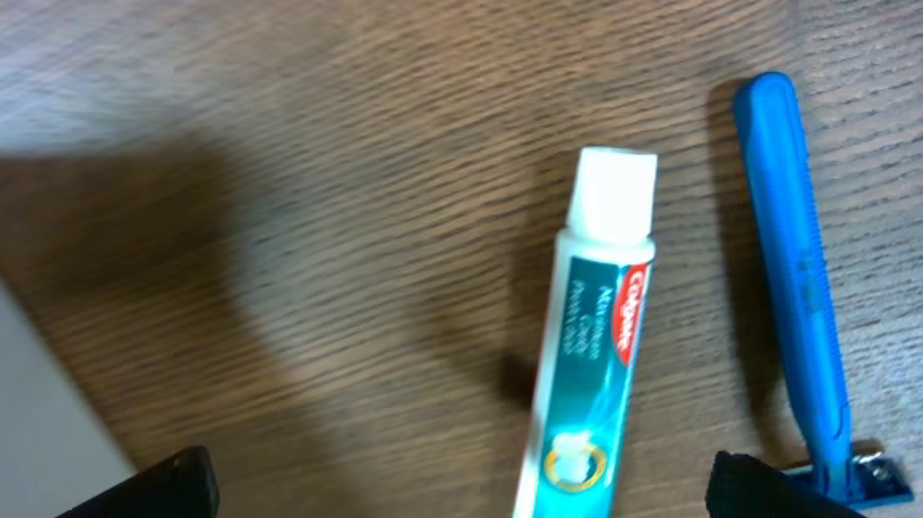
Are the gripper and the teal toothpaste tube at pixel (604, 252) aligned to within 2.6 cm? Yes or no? No
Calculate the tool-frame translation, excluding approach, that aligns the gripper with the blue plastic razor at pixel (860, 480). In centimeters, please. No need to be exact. The gripper should go 10 cm right and 3 cm down.
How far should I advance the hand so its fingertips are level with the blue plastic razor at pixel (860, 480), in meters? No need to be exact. Around 0.03 m forward.
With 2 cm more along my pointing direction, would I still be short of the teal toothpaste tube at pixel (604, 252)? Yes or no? Yes
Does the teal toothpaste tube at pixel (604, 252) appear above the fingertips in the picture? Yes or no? Yes.
